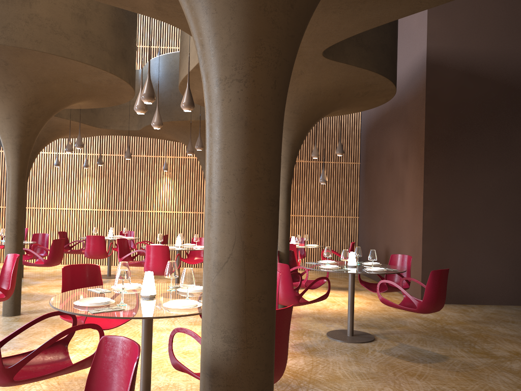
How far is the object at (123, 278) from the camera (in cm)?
440.4
